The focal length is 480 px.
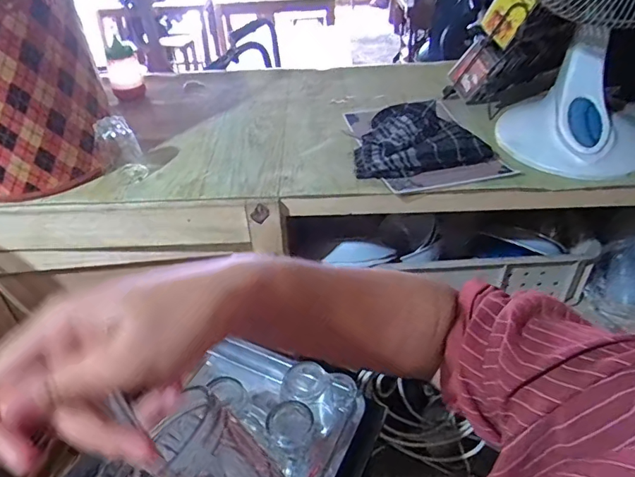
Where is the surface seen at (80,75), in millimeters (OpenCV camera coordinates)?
(-371, -255, 755)

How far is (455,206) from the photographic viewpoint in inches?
30.56

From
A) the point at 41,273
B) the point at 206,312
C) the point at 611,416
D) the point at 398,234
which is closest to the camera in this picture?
the point at 206,312

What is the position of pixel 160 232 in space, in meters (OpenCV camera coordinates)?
(-0.252, -0.010, 0.775)

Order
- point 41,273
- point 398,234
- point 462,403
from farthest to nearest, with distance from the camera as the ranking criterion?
point 398,234, point 41,273, point 462,403

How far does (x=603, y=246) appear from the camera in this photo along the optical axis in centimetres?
101.5

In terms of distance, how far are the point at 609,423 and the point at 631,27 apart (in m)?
0.699

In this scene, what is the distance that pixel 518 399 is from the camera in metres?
0.320

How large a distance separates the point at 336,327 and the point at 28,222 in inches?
26.01

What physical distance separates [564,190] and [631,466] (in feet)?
1.964

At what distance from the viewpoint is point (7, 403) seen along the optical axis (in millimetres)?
205

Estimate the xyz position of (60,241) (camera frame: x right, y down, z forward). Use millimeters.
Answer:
(-425, 5, 797)

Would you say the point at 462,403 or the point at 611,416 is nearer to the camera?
the point at 611,416

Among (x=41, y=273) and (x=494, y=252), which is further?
(x=494, y=252)

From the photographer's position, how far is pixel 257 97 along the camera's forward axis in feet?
3.482

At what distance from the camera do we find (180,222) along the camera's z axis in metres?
0.764

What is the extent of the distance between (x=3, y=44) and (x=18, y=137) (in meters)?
0.129

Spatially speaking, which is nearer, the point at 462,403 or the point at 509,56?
the point at 462,403

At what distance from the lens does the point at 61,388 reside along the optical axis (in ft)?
0.694

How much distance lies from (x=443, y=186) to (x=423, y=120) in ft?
0.485

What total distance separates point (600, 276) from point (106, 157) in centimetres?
99.3

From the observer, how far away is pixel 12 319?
2.985 feet

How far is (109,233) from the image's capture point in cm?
78.4
